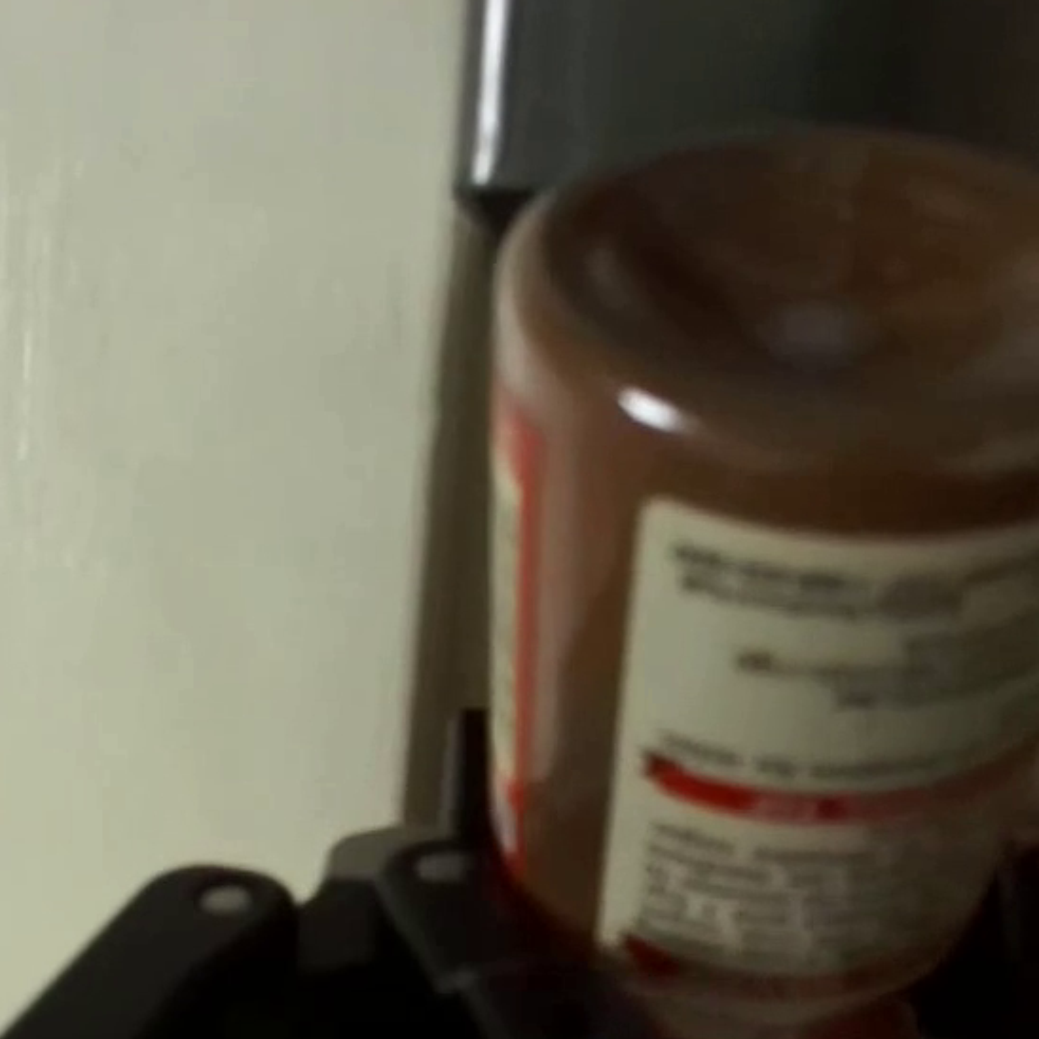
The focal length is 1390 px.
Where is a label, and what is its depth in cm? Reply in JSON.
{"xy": [848, 664], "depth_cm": 9.5}
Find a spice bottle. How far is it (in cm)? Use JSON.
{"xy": [730, 418], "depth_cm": 8.8}
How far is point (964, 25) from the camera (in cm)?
10.6
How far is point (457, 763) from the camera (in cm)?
14.9
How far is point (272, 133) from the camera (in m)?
0.183
